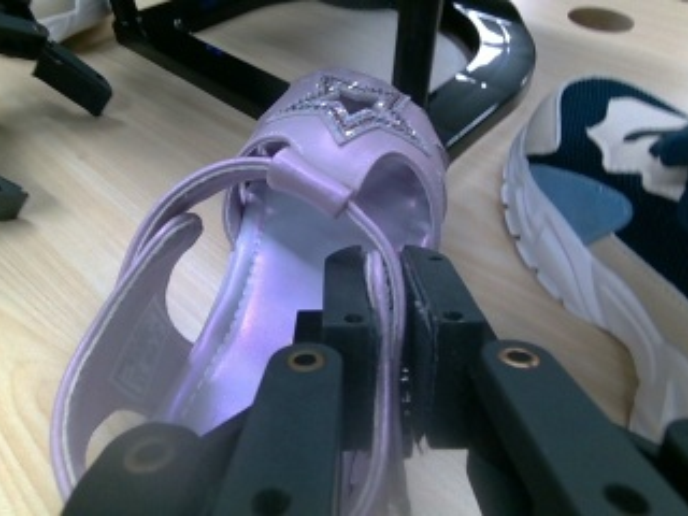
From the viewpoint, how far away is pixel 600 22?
1.178ft

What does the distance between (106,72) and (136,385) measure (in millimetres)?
277

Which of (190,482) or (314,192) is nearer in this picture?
(190,482)

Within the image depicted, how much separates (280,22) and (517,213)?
255 mm

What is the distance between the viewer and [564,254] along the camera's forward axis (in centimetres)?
18.1

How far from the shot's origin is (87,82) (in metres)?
0.260

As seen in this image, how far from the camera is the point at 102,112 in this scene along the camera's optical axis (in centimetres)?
27.8

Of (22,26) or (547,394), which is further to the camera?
(22,26)

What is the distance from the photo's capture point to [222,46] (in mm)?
335

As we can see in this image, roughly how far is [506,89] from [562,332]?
0.160m

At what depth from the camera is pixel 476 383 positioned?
0.237 feet

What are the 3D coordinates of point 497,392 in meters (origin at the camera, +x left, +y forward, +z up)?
(-0.021, 0.064, -0.018)

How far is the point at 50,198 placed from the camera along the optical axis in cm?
22.8

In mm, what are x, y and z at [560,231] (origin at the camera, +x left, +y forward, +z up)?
(-84, 182, 10)

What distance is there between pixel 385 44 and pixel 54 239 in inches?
9.84

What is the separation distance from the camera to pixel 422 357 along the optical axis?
0.268 feet

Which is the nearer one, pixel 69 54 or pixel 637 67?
pixel 69 54
